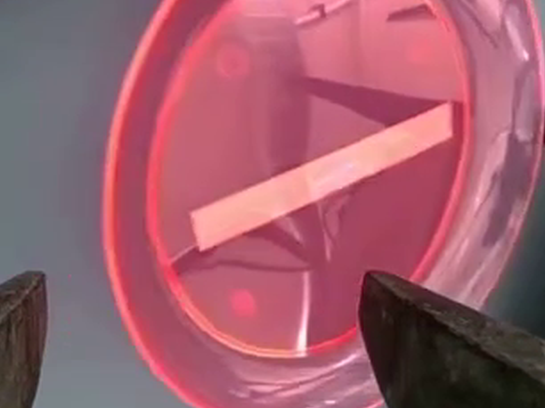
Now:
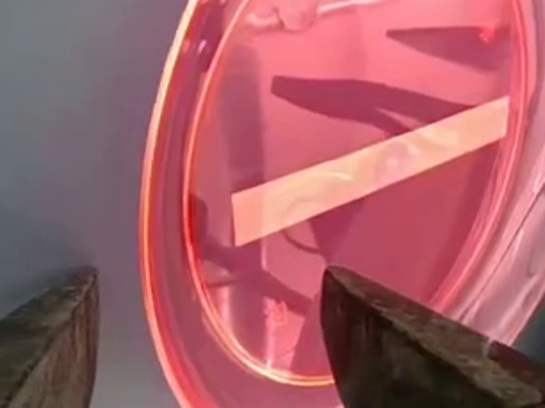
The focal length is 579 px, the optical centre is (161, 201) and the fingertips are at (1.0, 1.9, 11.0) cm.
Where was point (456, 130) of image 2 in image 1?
[406, 135]
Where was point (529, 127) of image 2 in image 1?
[474, 130]
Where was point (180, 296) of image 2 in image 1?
[150, 292]
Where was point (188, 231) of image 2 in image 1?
[155, 240]
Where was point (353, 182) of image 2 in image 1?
[312, 187]
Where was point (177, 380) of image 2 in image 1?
[154, 359]
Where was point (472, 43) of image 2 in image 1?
[410, 64]
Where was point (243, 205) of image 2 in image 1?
[202, 218]
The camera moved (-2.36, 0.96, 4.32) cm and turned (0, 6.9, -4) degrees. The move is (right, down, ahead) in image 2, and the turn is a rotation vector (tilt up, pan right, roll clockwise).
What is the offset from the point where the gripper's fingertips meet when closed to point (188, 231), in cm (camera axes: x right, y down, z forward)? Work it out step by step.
Match in image 1: (155, 240)
Lens distortion: small
Without the rotation = (155, 240) rotated by (0, -6.9, 4) degrees = (82, 237)
Parallax in x = 82 - 188 = -106 px
Pixels from centre = 82 - 161 = -79 px
Depth = (focal length × move right - pixels from centre × move ahead) / parallax = (579 × (-2.36) - (-79) × 4.32) / (-106) = (-1366.44 - (-341.28)) / (-106) = -1025.16 / (-106) = 9.7 cm
Right of the camera = (x - centre x) × depth / focal length = (188 - 161) × 9.7 / 579 = 0.5 cm
Down from the camera = (y - centre y) × depth / focal length = (231 - 201) × 9.7 / 579 = 0.5 cm
From the fingertips = (right, down, depth) - fingertips = (0.5, 0.5, 9.7) - (1.0, 1.9, 11.0) = (-0.5, -1.4, -1.3) cm
Between the fingers? maybe
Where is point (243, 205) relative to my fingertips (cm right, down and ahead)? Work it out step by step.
Match in image 1: (202, 218)
Lens distortion: small
Without the rotation = (202, 218) rotated by (0, -6.9, 4) degrees = (131, 218)
Parallax in x = 131 - 243 = -112 px
Pixels from centre = 131 - 161 = -30 px
Depth = (focal length × move right - pixels from centre × move ahead) / parallax = (579 × (-2.36) - (-30) × 4.32) / (-112) = (-1366.44 - (-129.6)) / (-112) = -1236.84 / (-112) = 11.0 cm
Right of the camera = (x - centre x) × depth / focal length = (243 - 161) × 11.0 / 579 = 1.6 cm
Down from the camera = (y - centre y) × depth / focal length = (205 - 201) × 11.0 / 579 = 0.1 cm
From the fingertips = (right, down, depth) - fingertips = (1.6, 0.1, 11.0) - (1.0, 1.9, 11.0) = (0.6, -1.8, 0.0) cm
Between the fingers? maybe
